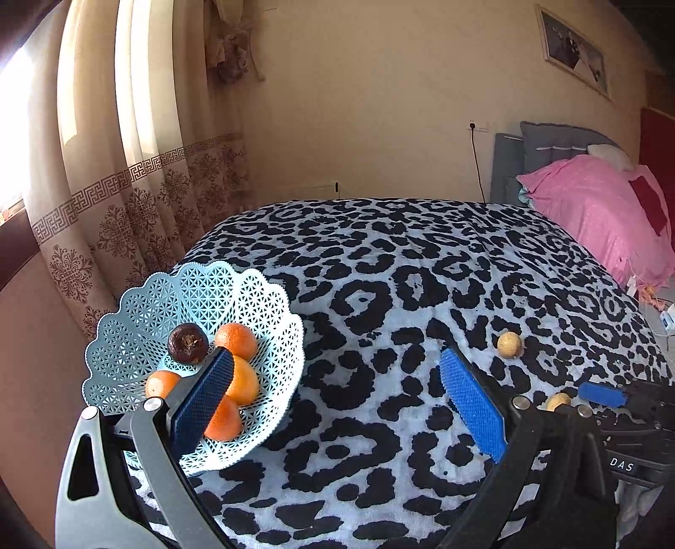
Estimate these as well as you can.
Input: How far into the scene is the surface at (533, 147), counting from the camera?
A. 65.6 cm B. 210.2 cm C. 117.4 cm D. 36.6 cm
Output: C
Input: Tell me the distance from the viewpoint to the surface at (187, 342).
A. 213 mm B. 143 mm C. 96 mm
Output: A
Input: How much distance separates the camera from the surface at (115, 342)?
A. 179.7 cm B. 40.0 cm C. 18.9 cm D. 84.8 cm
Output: C
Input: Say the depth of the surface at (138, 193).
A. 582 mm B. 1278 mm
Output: A
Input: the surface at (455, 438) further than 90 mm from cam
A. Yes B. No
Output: A
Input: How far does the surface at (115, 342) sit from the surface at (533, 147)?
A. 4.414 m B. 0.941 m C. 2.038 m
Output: C
